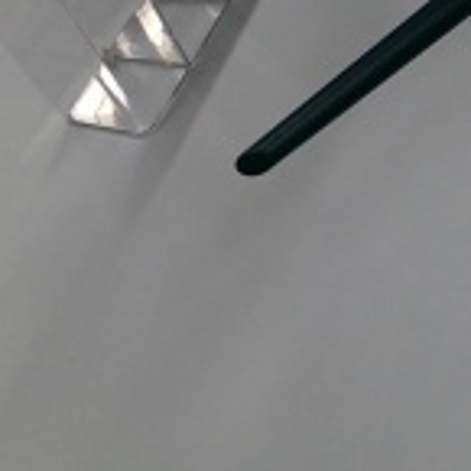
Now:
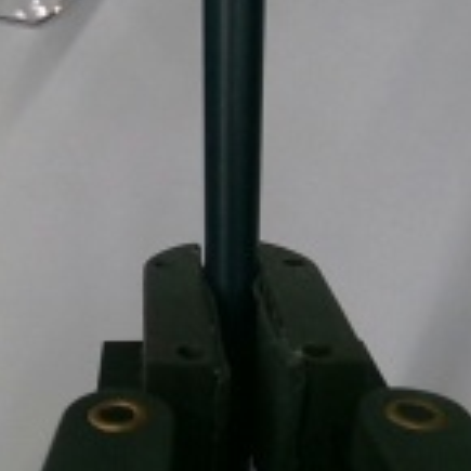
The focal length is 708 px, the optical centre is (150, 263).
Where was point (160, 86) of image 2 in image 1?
[264, 192]
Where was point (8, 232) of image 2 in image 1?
[142, 328]
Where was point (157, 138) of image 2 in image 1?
[268, 240]
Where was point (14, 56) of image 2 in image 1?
[124, 163]
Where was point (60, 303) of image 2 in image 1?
[199, 392]
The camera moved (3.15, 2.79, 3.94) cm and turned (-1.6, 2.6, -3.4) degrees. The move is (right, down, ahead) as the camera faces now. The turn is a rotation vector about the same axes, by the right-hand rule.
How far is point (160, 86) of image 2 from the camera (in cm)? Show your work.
In image 1: (264, 192)
Lens distortion: small
Corrected for the turn = (264, 192) rotated by (1.6, -2.6, 3.4) degrees = (236, 178)
Parallax in y = 178 - 86 = 92 px
Pixels from centre = 178 - 263 = -85 px
Depth = (focal length * move down - pixels from centre * move ahead) / parallax = (708 * 2.79 - (-85) * 3.94) / 92 = (1975.32 - (-334.9)) / 92 = 2310.22 / 92 = 25.1 cm
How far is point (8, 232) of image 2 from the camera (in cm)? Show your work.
In image 1: (142, 328)
Lens distortion: small
Corrected for the turn = (142, 328) rotated by (1.6, -2.6, 3.4) degrees = (107, 307)
Parallax in x = 107 - 8 = 99 px
Pixels from centre = 107 - 150 = -43 px
Depth = (focal length * move right - pixels from centre * move ahead) / parallax = (708 * 3.15 - (-43) * 3.94) / 99 = (2230.2 - (-169.42)) / 99 = 2399.62 / 99 = 24.2 cm
